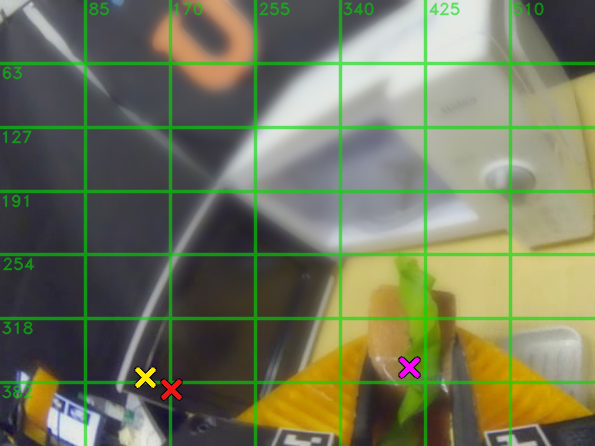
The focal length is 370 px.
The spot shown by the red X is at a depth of 41.0 centimeters.
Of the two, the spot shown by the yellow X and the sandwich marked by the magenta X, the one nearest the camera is the sandwich marked by the magenta X.
